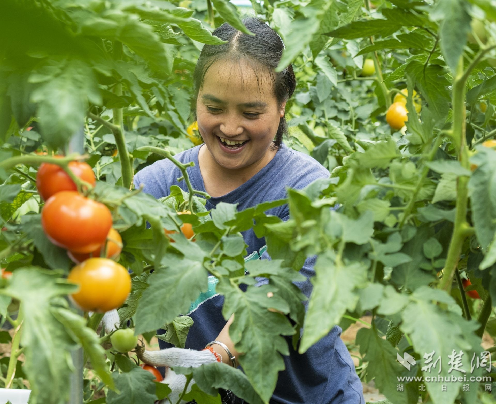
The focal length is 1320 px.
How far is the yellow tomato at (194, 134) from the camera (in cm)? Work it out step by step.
Opposite edges: (191, 123), (198, 145)
Actual span ≈ 4.5 cm
Apparent span = √((198 − 191)² + (145 − 123)²) = 23 px
Distance from the camera = focal length × actual span ÷ apparent span = 1320 × 4.5 ÷ 23 = 258.3 cm
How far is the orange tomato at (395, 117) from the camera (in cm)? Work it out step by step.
Opposite edges: (397, 101), (397, 130)
Actual span ≈ 5.3 cm
Apparent span = 130 − 101 = 29 px
Distance from the camera = focal length × actual span ÷ apparent span = 1320 × 5.3 ÷ 29 = 241.2 cm
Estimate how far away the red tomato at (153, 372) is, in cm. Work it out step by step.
Opposite edges: (144, 363), (161, 381)
Actual span ≈ 3.5 cm
Apparent span = √((161 − 144)² + (381 − 363)²) = 25 px
Distance from the camera = focal length × actual span ÷ apparent span = 1320 × 3.5 ÷ 25 = 184.8 cm
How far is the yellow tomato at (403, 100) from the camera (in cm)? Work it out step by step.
Opposite edges: (394, 96), (421, 107)
Actual span ≈ 5.8 cm
Apparent span = √((421 − 394)² + (107 − 96)²) = 29 px
Distance from the camera = focal length × actual span ÷ apparent span = 1320 × 5.8 ÷ 29 = 264.0 cm
